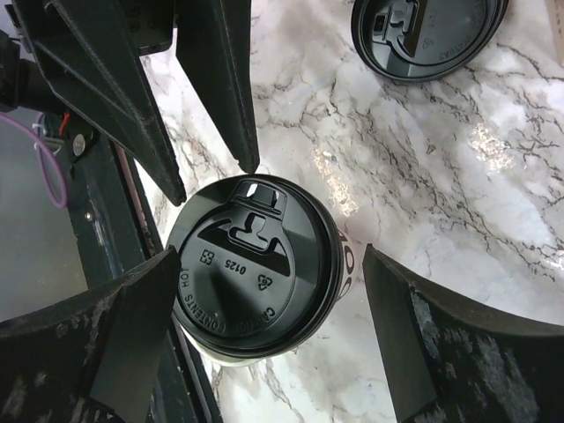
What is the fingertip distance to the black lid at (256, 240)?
Approximately 0.5 inches.
